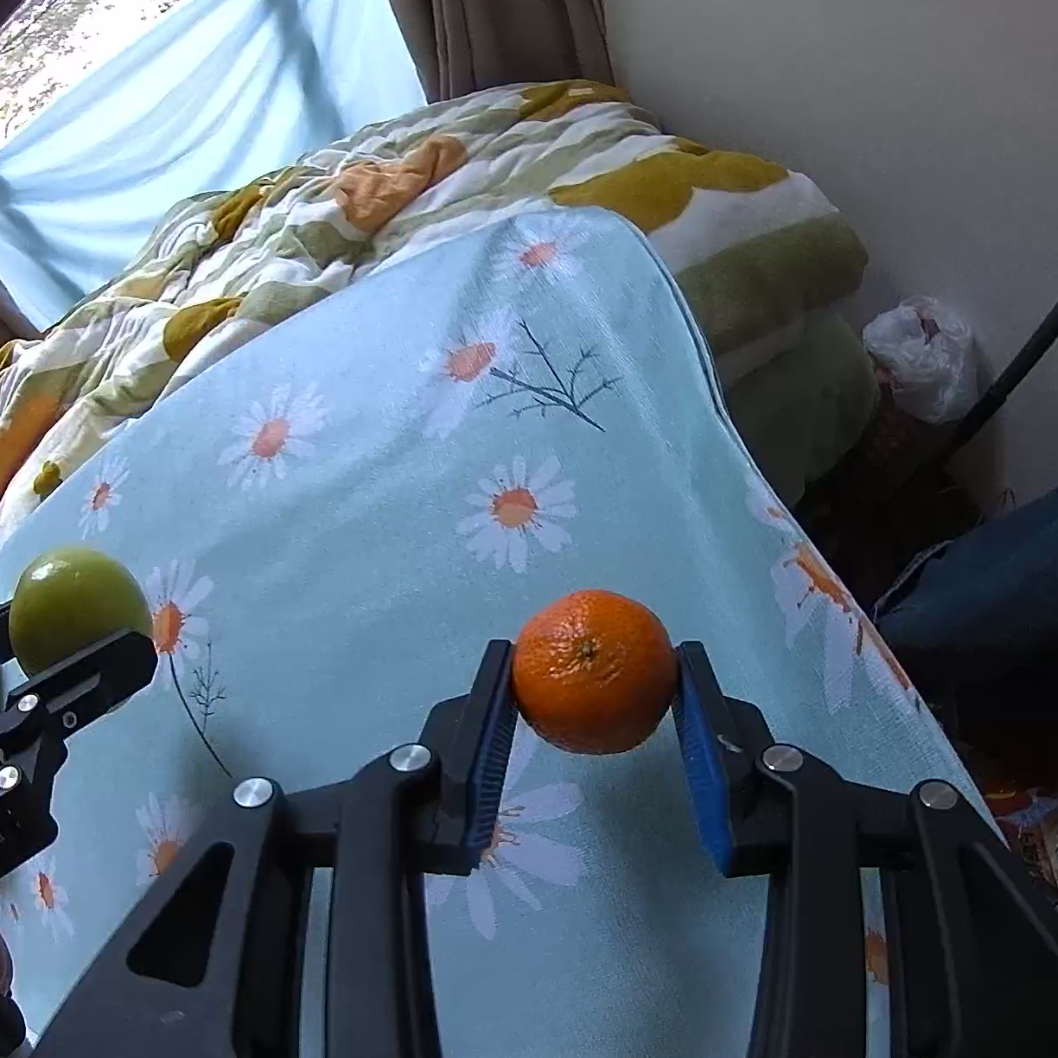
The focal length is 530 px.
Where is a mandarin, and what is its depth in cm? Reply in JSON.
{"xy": [595, 669], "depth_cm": 10.1}
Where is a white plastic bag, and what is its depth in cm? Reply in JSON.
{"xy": [923, 356], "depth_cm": 50.5}
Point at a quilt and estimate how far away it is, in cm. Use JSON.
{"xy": [261, 245], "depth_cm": 66.8}
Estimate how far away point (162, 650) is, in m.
0.167
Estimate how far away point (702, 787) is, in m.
0.081
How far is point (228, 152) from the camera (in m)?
0.858
